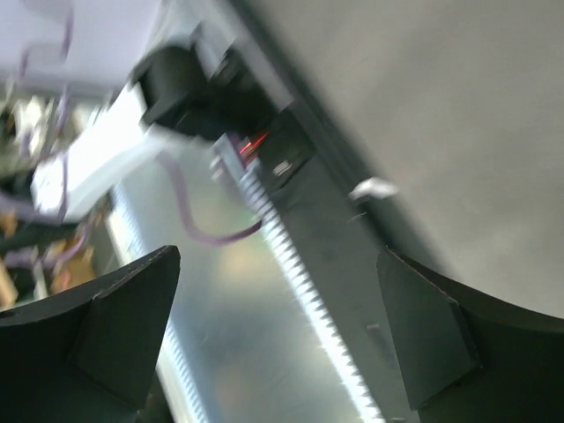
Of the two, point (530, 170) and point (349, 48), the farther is point (349, 48).
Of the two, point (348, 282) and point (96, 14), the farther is point (96, 14).
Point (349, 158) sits 35.3 centimeters from the camera.
